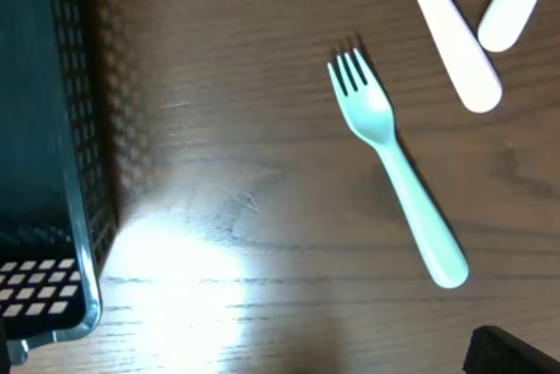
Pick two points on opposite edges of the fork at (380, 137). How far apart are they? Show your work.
Real size ≈ 15.8 cm
Endpoints: (339, 55), (455, 287)
Size in pixels = sqrt((455 - 339)^2 + (287 - 55)^2) = 259 px
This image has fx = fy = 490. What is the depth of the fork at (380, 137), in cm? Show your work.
Depth = focal length * real size / size in pixels = 490 * 15.8 / 259 = 29.9 cm
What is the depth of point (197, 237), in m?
0.307
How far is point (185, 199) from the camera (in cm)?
30.1
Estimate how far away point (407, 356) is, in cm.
32.0
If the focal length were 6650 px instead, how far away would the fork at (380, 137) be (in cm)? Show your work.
Depth = focal length * real size / size in pixels = 6650 * 15.8 / 259 = 405.7 cm
